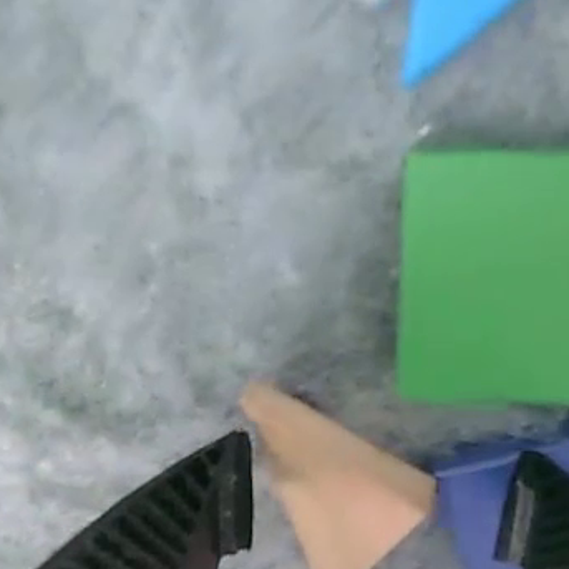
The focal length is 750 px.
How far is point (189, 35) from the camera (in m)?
0.093
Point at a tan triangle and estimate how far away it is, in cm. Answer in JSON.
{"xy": [352, 500], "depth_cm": 12.4}
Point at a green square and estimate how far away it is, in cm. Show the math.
Position in the image: (536, 251)
Opposite edges: (537, 401), (544, 151)
Size in pixels = √((544 − 537)² + (401 − 151)²) = 250 px
True size ≈ 3.4 cm
Depth = focal length × true size / size in pixels = 750 × 3.4 / 250 = 10.2 cm
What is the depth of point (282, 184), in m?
0.102
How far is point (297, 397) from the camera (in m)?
0.119
